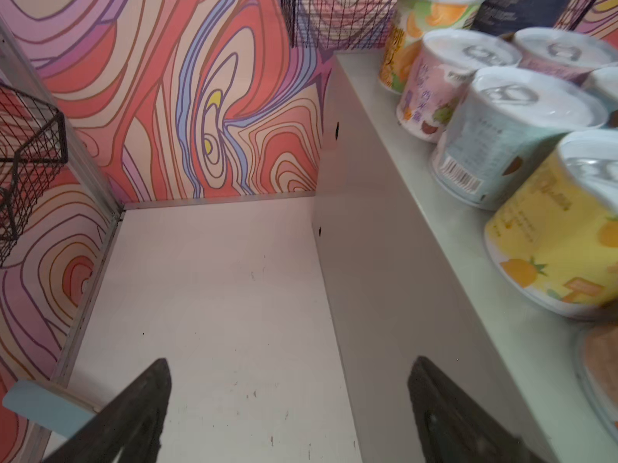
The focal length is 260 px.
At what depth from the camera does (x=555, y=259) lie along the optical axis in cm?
14.2

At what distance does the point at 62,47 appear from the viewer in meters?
0.40

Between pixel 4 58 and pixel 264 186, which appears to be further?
pixel 264 186

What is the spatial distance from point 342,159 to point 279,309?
0.29m

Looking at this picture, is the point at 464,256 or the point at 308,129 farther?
the point at 308,129

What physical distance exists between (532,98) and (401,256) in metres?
0.13

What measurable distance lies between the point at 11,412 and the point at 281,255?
495 mm

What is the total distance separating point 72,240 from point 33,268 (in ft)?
0.34

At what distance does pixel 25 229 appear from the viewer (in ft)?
1.32

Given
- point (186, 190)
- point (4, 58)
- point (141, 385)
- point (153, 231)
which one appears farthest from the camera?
point (186, 190)

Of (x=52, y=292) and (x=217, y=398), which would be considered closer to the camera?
(x=217, y=398)

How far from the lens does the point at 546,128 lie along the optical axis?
0.15 metres

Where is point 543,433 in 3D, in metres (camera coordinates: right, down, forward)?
(0.101, 0.082, 0.122)

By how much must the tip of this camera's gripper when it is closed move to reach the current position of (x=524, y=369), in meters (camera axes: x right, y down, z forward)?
(0.113, 0.014, 0.043)

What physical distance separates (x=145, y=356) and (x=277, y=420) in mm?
247

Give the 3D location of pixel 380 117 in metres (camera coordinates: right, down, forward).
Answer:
(0.070, -0.108, 0.265)

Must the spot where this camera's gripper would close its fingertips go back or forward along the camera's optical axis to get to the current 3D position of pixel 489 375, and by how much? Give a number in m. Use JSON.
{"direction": "forward", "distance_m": 0.052}

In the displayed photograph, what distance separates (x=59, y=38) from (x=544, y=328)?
68.2cm

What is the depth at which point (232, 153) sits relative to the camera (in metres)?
0.60

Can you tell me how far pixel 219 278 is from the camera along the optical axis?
52.9cm

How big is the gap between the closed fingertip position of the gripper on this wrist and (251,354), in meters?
0.40

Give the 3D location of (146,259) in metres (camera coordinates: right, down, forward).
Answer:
(-0.357, 0.058, 0.539)

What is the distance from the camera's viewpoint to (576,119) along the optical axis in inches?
6.39

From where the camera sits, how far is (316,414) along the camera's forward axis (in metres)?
0.41

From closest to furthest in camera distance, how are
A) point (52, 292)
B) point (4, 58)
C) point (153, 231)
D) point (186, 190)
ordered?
point (4, 58), point (52, 292), point (153, 231), point (186, 190)

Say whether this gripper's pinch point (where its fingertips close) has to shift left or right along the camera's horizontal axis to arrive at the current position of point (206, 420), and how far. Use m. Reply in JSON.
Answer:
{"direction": "left", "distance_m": 0.150}

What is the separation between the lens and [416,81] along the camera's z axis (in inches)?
9.03
